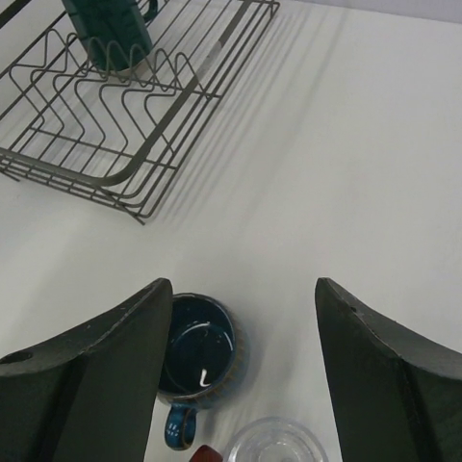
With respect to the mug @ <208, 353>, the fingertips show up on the right side of the frame.
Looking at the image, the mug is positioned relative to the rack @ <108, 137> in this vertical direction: down.
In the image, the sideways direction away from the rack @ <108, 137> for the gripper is right.
